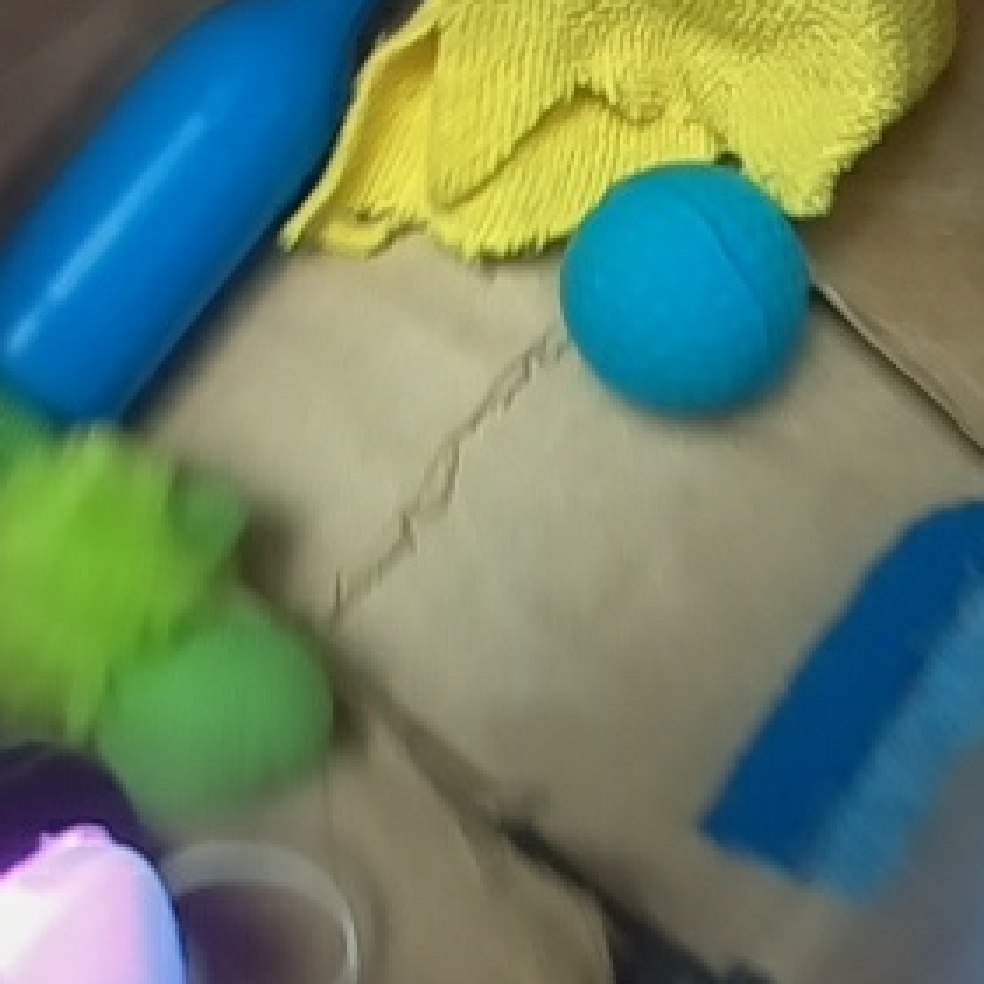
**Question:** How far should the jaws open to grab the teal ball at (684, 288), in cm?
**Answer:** Looks like 3.8 cm.

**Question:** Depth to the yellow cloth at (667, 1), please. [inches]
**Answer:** About 7.6 in.

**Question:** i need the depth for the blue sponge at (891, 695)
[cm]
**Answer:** Roughly 18.2 cm.

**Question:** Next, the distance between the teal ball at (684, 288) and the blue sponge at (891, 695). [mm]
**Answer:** Roughly 72 mm in a straight line.

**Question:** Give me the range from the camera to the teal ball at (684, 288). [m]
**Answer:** It's 0.175 m away.

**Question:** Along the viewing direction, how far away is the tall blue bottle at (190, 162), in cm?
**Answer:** That's 19.3 cm.

